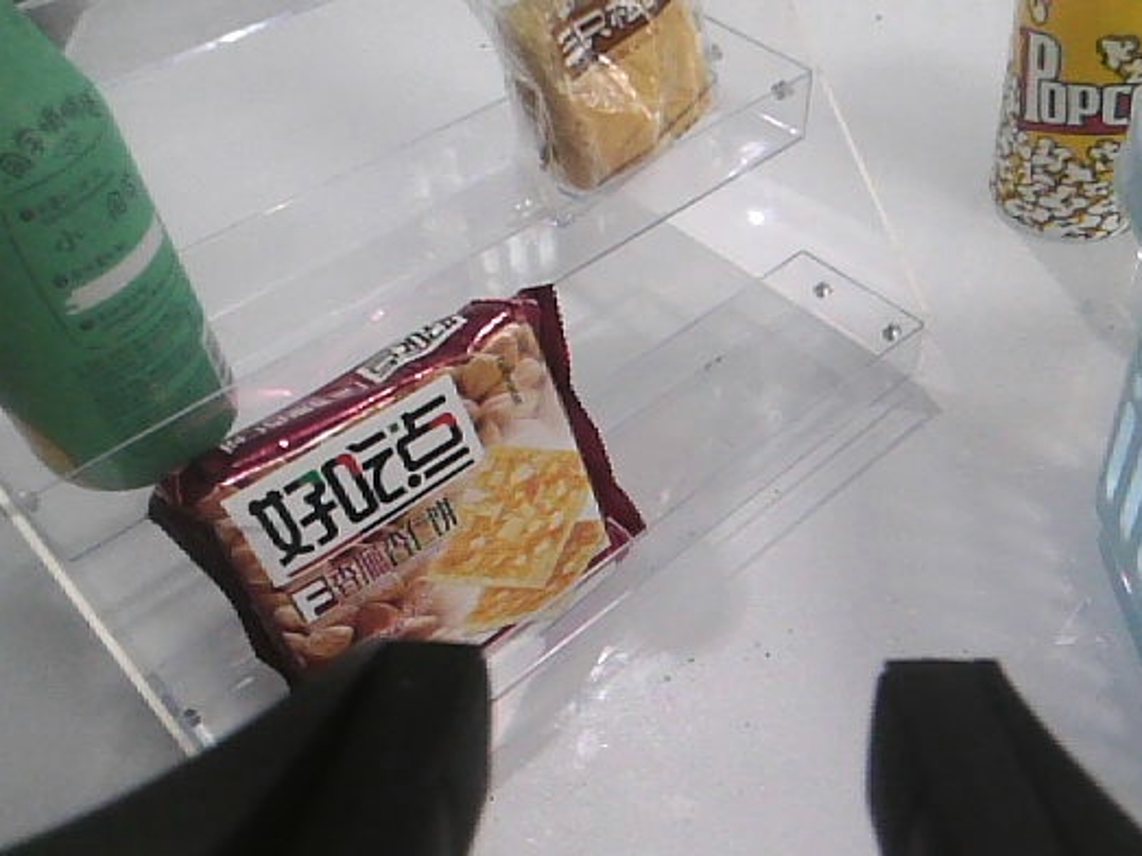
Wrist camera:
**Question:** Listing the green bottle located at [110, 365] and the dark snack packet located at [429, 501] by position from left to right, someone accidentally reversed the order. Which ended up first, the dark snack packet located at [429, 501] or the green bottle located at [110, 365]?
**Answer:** the dark snack packet

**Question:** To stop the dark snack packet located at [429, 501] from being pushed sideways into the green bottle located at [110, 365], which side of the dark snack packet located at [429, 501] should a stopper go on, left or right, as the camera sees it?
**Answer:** left

